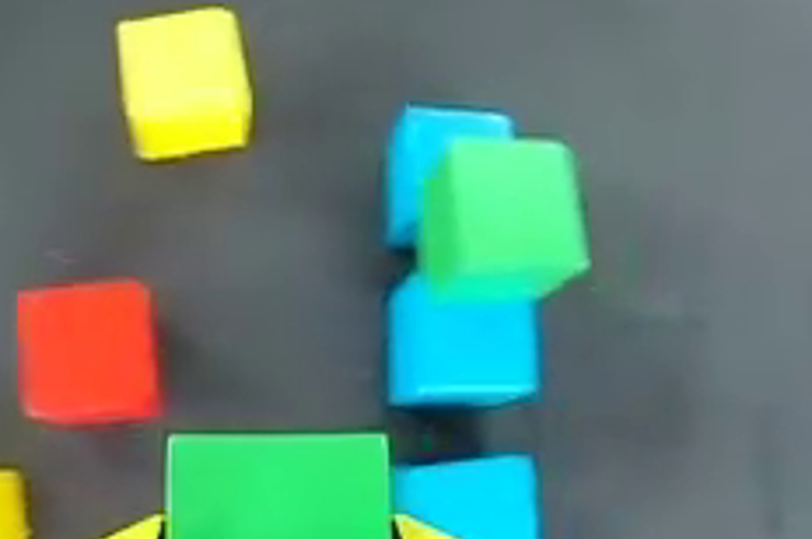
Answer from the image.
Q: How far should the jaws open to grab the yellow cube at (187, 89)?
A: approx. 3.2 cm
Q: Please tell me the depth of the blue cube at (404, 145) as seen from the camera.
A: approx. 19.3 cm
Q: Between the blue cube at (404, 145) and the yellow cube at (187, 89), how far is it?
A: approx. 5.9 cm
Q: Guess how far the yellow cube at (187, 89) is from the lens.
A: approx. 18.8 cm
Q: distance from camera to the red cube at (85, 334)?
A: approx. 16.5 cm
